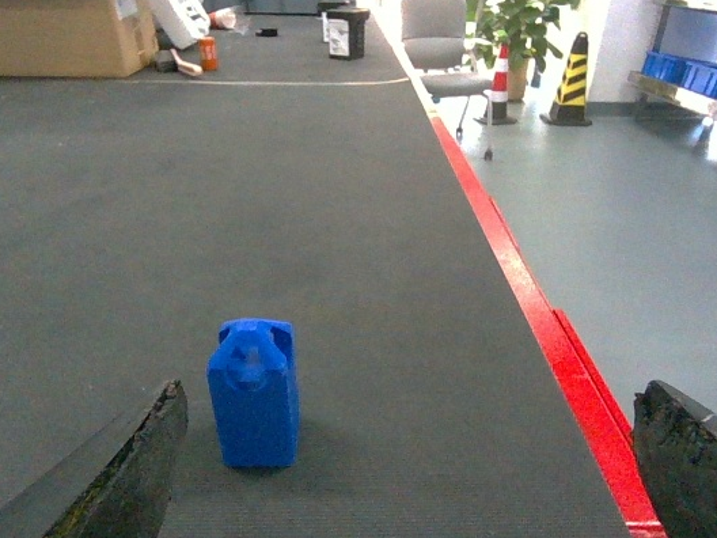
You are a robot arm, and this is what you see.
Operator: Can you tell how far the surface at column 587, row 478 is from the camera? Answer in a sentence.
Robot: Along the camera's viewing axis, the surface at column 587, row 478 is 13 in out.
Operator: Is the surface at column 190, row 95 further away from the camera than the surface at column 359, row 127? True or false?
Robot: True
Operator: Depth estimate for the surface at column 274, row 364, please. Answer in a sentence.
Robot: The z-distance from the camera to the surface at column 274, row 364 is 12 in.
